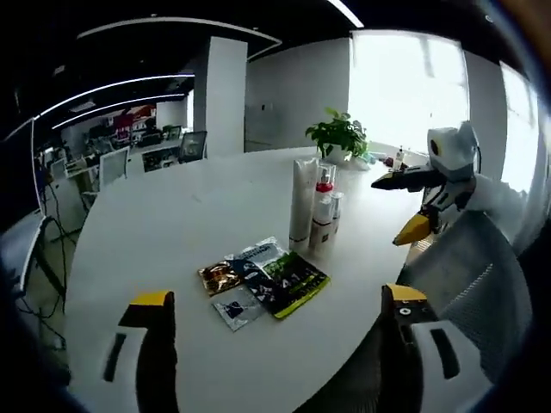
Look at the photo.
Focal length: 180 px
| depth at pixel [357, 84] (centimetres) | 201 |
| pixel [294, 104] camera distance (centimetres) | 281 |
| pixel [272, 188] camera depth (centimetres) | 65 |
| pixel [187, 159]/pixel [143, 261] closer to camera | pixel [143, 261] |
| closer to viewer pixel [172, 95] vs pixel [371, 171] | pixel [371, 171] |
| pixel [172, 95] distance from pixel [143, 261] (centimetres) | 557 |
| real distance pixel [294, 104] to pixel [371, 171] (centimetres) | 241 |
